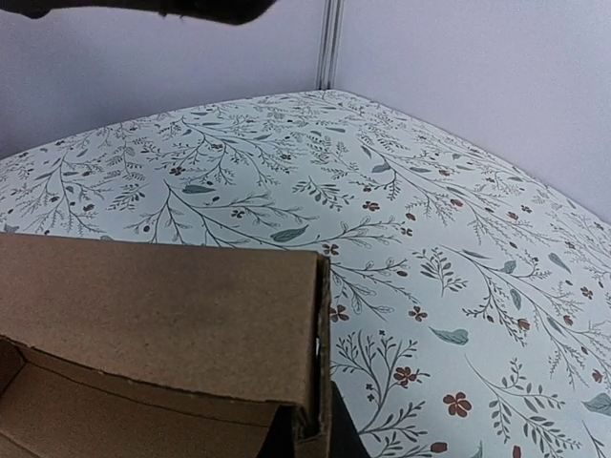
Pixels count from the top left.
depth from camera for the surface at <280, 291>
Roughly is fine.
3 inches, roughly.
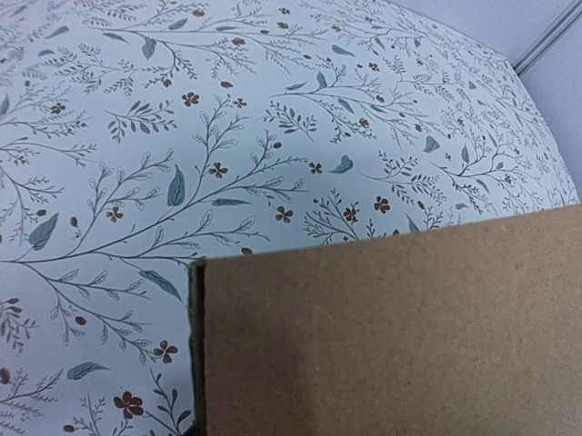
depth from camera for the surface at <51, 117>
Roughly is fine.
8 inches, roughly.
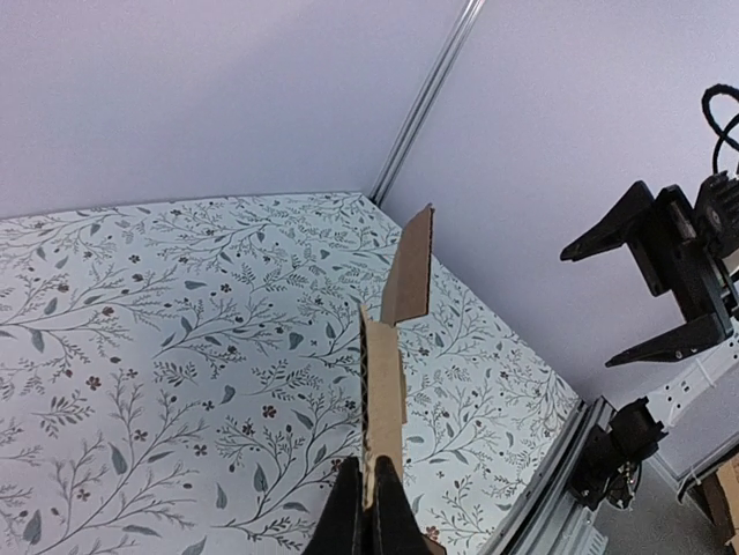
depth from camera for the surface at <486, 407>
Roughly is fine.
22 inches, roughly.
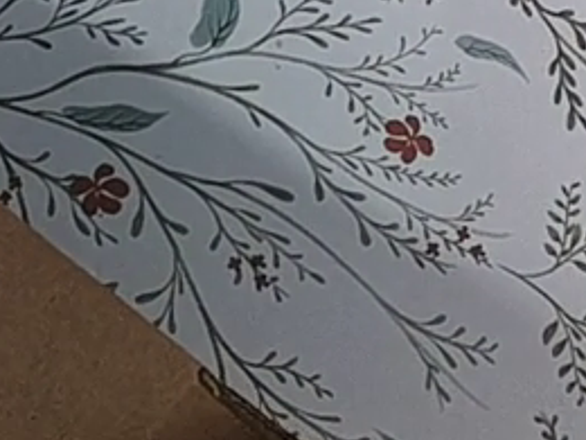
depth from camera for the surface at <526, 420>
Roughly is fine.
8 inches, roughly.
